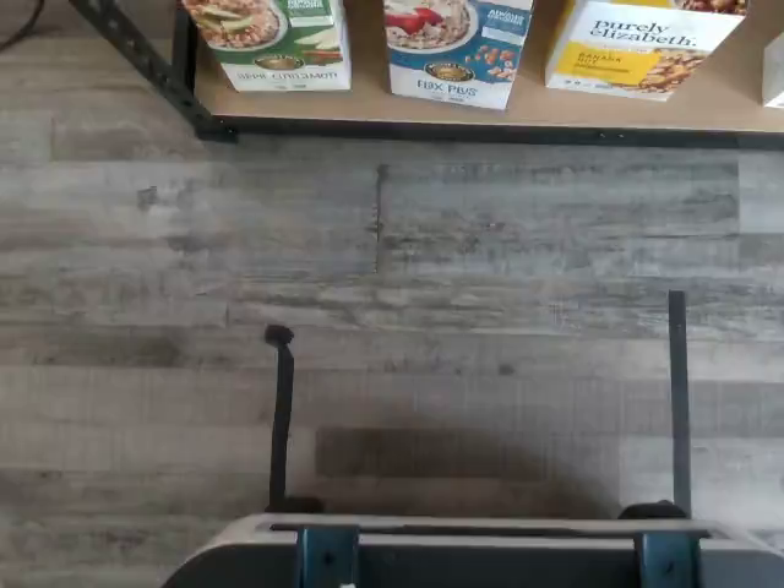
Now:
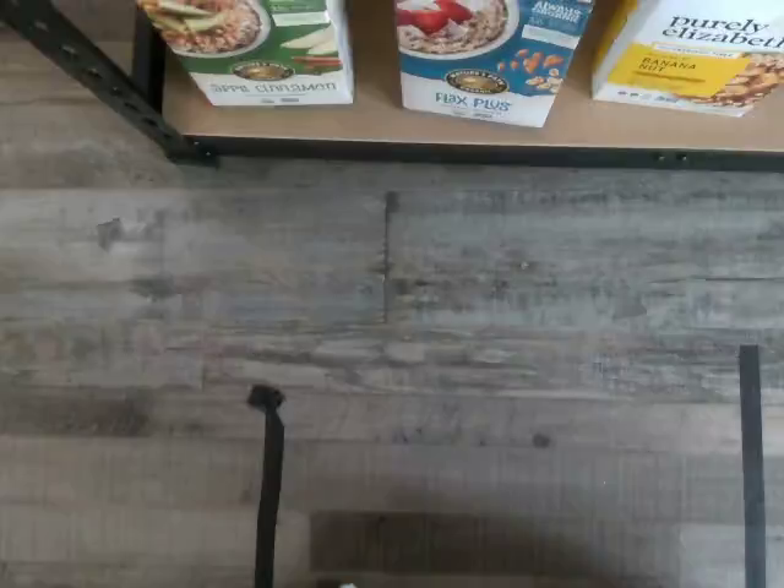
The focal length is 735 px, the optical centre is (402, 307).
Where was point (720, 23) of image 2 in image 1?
[632, 26]
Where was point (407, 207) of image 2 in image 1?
[395, 177]
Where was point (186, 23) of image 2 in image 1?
[222, 24]
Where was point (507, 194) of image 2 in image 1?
[478, 166]
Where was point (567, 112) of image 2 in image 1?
[524, 97]
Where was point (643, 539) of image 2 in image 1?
[588, 449]
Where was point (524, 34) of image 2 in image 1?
[484, 34]
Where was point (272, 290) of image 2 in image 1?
[283, 246]
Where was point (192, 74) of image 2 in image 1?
[223, 64]
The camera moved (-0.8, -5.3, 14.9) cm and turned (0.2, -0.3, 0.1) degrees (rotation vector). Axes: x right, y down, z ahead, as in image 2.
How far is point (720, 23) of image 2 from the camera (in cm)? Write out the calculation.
Match in image 1: (632, 26)
Lens distortion: small
Corrected for the turn = (632, 26) rotated by (-0.2, 0.3, -0.1) degrees = (635, 28)
Parallax in x = 635 - 720 = -85 px
Pixels from centre = 635 - 402 = 233 px
Depth = (focal length * move right - pixels from centre * move ahead) / parallax = (735 * (-0.8) - 233 * 14.9) / (-85) = (-588 - 3471.7) / (-85) = -4059.7 / (-85) = 47.8 cm
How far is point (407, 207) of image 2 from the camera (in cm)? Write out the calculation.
Match in image 1: (395, 177)
Lens distortion: small
Corrected for the turn = (395, 177) rotated by (-0.2, 0.3, -0.1) degrees = (399, 180)
Parallax in y = 180 - 207 = -27 px
Pixels from centre = 180 - 307 = -127 px
Depth = (focal length * move down - pixels from centre * move ahead) / parallax = (735 * (-5.3) - (-127) * 14.9) / (-27) = (-3895.5 - (-1892.3)) / (-27) = -2003.2 / (-27) = 74.2 cm
